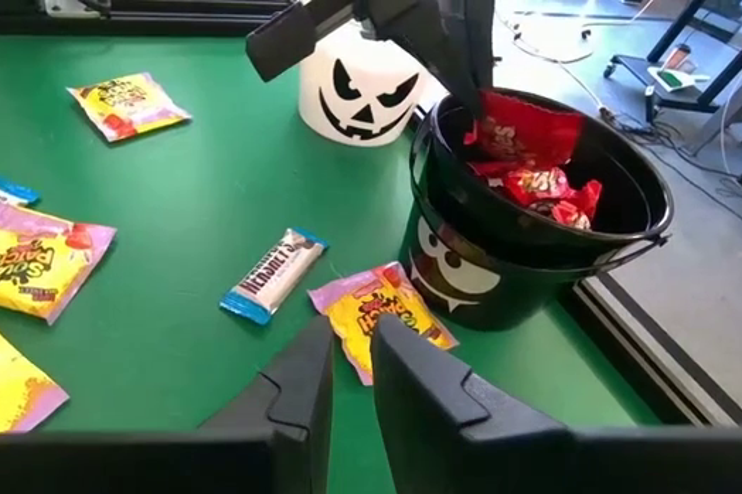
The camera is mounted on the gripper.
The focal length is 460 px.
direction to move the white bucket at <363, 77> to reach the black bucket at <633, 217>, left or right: right
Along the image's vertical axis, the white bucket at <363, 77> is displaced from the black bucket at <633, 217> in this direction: up.
